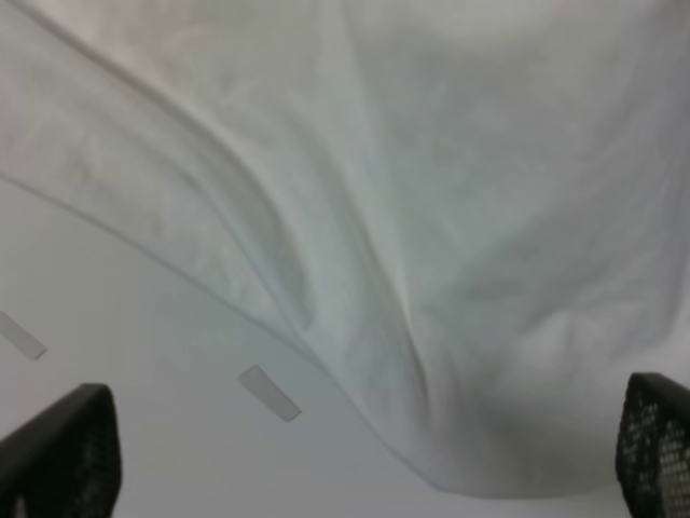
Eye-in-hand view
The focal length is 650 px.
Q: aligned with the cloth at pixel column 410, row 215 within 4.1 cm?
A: Yes.
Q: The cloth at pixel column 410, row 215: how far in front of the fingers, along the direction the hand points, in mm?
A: About 125 mm.
